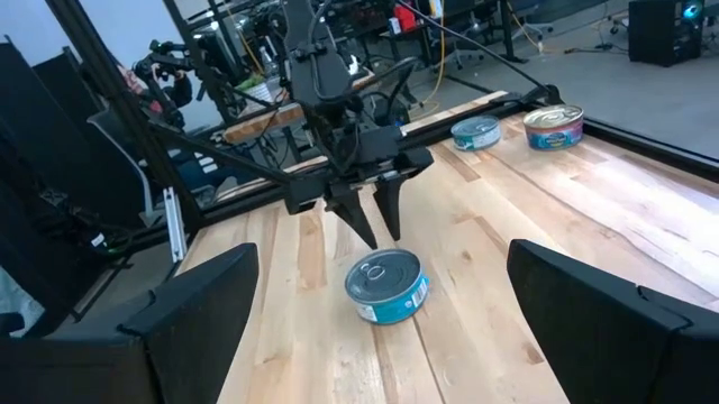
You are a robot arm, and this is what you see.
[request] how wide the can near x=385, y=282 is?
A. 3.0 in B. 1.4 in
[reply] A.
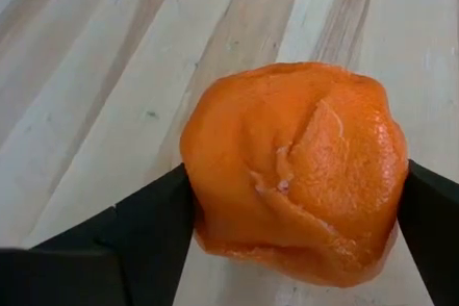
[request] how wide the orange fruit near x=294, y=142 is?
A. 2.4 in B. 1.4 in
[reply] A.
